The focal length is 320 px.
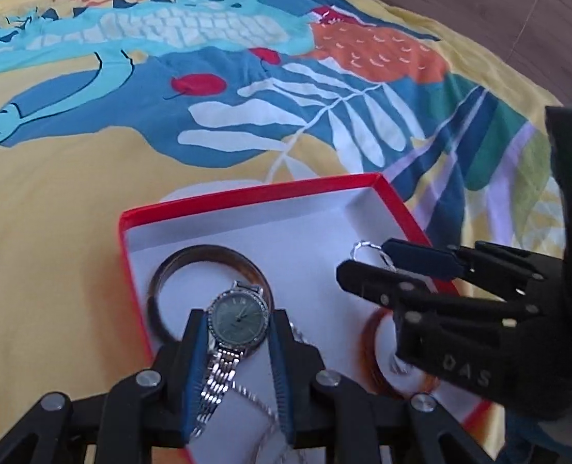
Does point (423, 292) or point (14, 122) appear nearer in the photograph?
point (423, 292)

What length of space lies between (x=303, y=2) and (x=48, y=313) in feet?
2.29

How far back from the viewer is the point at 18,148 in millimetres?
195

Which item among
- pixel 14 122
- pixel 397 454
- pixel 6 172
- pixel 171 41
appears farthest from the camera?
pixel 171 41

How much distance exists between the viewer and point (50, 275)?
0.511 feet

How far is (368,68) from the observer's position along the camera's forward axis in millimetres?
447

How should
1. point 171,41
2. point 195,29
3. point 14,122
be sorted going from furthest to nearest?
point 195,29 > point 171,41 > point 14,122

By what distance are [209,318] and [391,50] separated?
20.63 inches

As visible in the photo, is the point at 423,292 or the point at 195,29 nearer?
the point at 423,292

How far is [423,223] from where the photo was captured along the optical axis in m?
0.29

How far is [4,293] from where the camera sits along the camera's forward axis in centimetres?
13.8

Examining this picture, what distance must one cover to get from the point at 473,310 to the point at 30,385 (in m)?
0.22

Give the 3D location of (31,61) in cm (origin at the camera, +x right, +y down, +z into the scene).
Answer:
(-32.6, -23.4, 27.2)

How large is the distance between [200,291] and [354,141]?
0.24m

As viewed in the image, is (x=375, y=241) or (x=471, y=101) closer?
(x=375, y=241)

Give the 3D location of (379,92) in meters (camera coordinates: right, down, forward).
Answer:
(0.143, -0.203, 0.421)

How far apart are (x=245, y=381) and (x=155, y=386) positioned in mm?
109

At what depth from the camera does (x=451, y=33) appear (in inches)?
20.53

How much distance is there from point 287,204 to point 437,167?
23.1 centimetres

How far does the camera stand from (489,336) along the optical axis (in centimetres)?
9.5

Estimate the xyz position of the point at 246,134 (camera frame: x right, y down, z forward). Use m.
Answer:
(-0.035, -0.090, 0.283)

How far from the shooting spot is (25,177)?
0.18 metres

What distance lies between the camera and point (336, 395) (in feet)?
0.23
